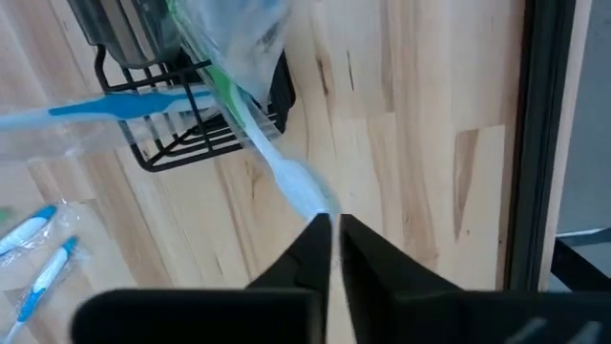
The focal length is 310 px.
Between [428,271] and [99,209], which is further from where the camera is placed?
[99,209]

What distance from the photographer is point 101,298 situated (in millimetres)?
35

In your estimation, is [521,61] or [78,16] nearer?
[78,16]

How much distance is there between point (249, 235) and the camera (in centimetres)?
28.3

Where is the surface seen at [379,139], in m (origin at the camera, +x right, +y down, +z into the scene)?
(0.060, -0.028, 0.251)

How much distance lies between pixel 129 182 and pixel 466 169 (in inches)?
11.27

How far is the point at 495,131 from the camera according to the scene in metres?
0.25

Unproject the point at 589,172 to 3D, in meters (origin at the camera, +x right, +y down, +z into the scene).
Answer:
(1.086, -0.004, 1.175)

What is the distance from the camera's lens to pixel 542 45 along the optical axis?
21.1cm

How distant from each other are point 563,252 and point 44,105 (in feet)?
1.60

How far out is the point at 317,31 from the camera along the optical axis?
0.726 feet

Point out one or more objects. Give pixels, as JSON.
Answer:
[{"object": "small black wire-mesh holder", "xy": [181, 134]}]

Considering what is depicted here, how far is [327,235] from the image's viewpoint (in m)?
0.09

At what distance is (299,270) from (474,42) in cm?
23.4

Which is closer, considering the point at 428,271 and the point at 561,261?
the point at 428,271

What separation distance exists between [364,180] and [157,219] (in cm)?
18.6

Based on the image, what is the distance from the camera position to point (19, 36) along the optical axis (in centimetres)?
22.0

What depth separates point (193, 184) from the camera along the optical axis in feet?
0.87
